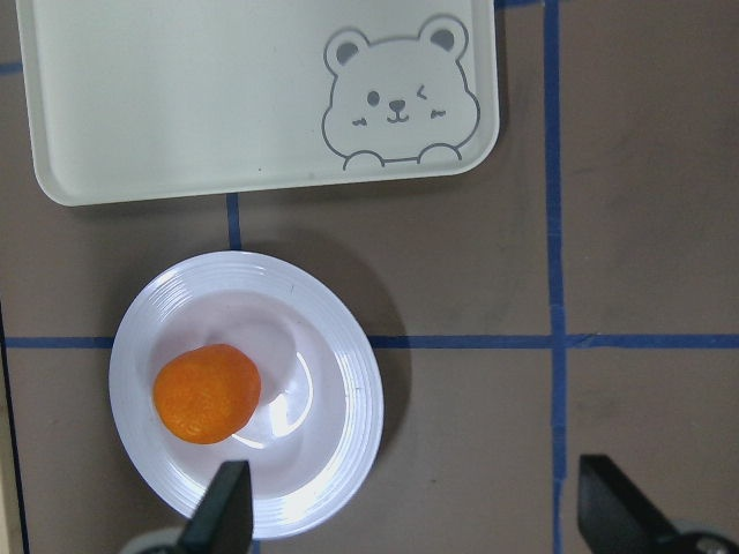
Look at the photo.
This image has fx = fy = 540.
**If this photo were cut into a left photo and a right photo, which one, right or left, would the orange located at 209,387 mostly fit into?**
left

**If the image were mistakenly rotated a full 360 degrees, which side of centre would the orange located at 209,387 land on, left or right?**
left

